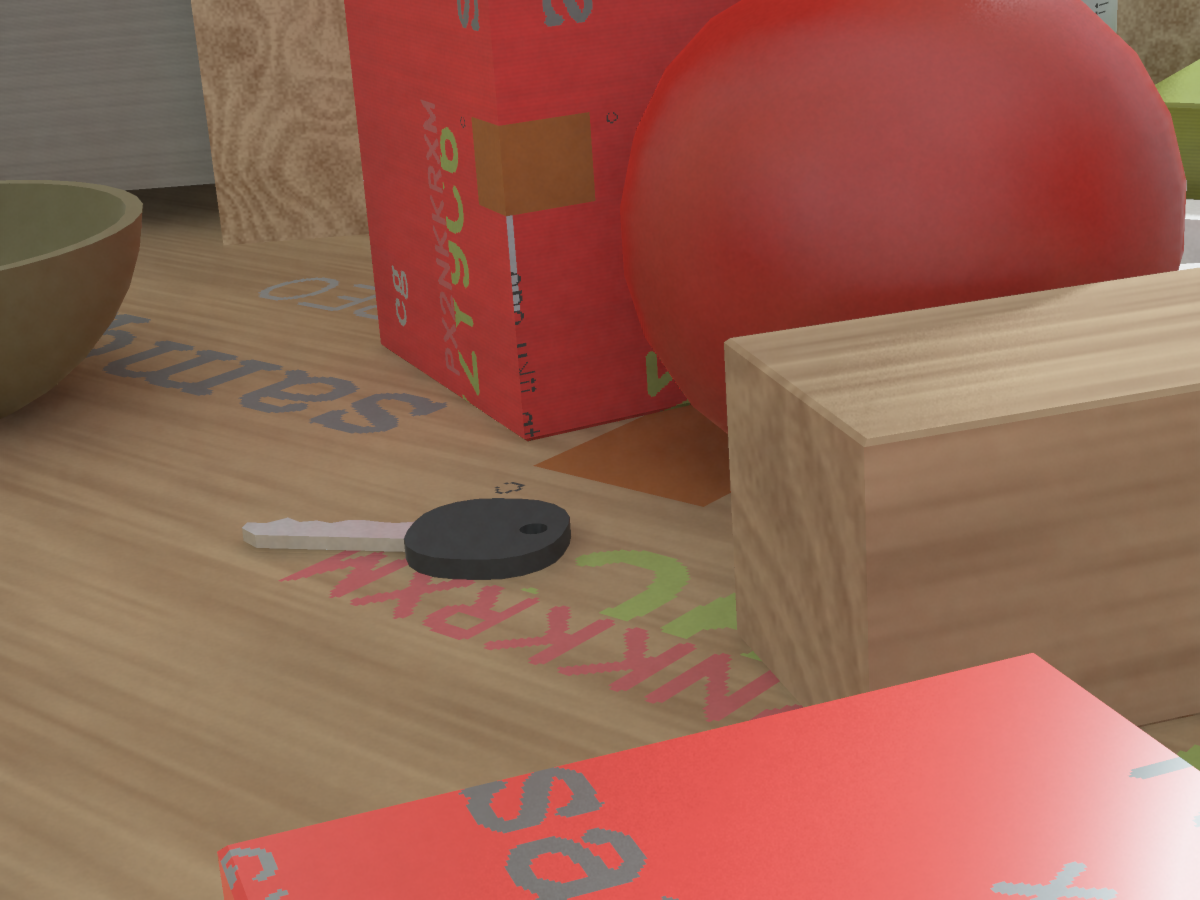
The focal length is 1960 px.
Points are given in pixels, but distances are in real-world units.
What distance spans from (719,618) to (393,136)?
13.1 cm

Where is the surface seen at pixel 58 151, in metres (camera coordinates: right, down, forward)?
(-0.130, -0.072, 0.473)

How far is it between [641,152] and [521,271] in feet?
0.13

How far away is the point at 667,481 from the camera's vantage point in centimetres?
29.7

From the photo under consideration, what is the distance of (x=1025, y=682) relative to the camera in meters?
0.17

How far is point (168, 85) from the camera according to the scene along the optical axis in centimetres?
46.9

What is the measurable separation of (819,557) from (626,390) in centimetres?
11.5

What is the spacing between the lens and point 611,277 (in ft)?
1.03

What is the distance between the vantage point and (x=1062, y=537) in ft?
0.67

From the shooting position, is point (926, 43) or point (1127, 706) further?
point (926, 43)

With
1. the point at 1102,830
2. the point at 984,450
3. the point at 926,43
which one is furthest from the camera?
the point at 926,43

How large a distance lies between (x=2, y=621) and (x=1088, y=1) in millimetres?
235

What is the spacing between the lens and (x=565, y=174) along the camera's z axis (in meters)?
0.31

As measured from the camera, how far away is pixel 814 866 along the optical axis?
0.14 m

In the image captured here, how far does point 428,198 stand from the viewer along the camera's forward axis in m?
0.33

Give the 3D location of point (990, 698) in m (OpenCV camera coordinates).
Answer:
(0.033, 0.021, 0.167)

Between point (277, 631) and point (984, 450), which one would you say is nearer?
point (984, 450)

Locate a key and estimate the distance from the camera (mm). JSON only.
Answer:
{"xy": [442, 538], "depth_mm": 273}
